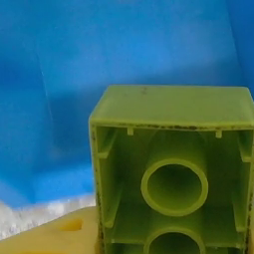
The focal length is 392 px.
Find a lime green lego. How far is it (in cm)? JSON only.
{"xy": [175, 193], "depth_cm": 8.0}
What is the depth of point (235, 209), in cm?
8.2
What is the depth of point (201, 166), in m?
0.075
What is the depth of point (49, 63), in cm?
24.8
